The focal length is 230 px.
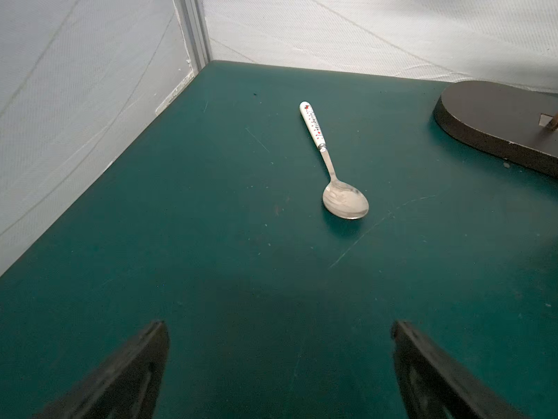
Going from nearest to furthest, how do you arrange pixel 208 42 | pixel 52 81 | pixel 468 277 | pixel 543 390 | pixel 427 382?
pixel 427 382 < pixel 543 390 < pixel 468 277 < pixel 52 81 < pixel 208 42

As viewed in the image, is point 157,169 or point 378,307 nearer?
point 378,307

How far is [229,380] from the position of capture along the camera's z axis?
135 mm

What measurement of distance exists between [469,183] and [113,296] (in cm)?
31.0

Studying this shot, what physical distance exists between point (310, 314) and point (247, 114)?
23.6 centimetres

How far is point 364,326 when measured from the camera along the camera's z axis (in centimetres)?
14.9

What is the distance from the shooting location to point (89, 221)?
0.209 metres

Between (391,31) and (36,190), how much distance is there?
0.470 m

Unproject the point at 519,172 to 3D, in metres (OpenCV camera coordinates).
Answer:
(0.234, -0.034, 0.225)

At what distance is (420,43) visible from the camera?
1.082 feet

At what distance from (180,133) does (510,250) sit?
33.1 centimetres

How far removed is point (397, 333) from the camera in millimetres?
93

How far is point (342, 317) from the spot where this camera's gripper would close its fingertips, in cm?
7.1

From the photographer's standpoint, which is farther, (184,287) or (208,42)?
(208,42)

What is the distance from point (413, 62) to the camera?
34.6 cm

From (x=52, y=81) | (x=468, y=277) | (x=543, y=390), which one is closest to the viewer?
(x=543, y=390)

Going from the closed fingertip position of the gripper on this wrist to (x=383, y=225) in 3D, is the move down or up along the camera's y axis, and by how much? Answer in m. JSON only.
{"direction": "up", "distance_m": 0.036}

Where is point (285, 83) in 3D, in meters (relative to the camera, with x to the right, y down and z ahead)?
(0.009, -0.176, 0.346)

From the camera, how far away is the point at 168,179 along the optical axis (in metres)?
0.234

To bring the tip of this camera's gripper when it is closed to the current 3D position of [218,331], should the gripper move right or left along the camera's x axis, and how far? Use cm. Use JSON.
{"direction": "left", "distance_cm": 3.9}

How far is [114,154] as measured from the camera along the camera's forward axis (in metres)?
0.304

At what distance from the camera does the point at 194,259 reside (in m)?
0.181

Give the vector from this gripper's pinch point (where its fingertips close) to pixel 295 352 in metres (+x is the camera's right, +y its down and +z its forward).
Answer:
(0.009, 0.032, 0.046)

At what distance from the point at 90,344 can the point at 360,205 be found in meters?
0.206

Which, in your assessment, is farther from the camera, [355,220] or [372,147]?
[372,147]

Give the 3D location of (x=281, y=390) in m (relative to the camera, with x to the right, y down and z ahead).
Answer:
(0.001, 0.093, 0.132)

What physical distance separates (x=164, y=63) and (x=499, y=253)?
45.5 cm
